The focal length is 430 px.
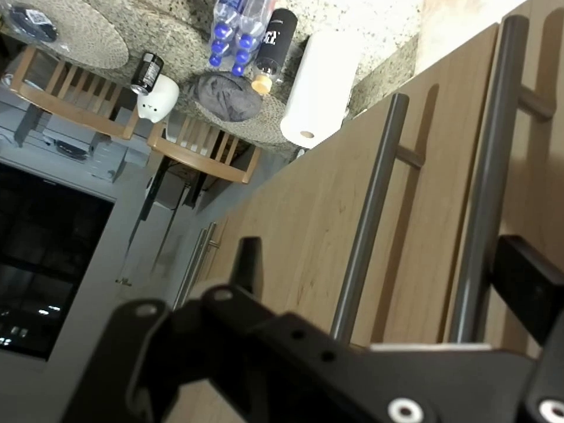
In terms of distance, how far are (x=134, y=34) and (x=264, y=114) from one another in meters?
0.45

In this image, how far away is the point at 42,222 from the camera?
14.702 feet

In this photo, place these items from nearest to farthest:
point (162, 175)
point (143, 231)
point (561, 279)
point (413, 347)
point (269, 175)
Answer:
point (413, 347)
point (561, 279)
point (269, 175)
point (162, 175)
point (143, 231)

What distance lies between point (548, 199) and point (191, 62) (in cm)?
127.0

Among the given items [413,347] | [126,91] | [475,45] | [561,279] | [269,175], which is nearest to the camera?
[413,347]

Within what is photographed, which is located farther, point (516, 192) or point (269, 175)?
point (269, 175)

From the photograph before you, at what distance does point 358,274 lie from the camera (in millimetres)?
245

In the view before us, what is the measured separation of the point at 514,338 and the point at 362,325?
0.355ft

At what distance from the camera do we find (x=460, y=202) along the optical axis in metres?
0.23

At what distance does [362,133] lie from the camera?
1.271ft

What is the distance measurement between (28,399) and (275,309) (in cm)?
465.7

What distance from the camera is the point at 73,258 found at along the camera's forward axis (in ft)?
14.67

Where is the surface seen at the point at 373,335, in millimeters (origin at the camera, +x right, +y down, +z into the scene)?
(55, 74, 254)

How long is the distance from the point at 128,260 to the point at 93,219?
2.181 feet

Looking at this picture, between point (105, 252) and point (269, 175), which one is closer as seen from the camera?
point (269, 175)

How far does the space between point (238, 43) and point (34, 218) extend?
4.18 meters

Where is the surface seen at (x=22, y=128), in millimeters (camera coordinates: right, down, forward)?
(-2355, -752, 4039)

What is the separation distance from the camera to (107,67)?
4.783 feet

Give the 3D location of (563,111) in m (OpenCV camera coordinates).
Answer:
(0.125, -0.045, 0.186)

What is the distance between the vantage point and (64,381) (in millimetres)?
4175

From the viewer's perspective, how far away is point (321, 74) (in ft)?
3.69

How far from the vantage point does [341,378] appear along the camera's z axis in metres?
0.08

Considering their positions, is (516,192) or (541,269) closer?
(541,269)
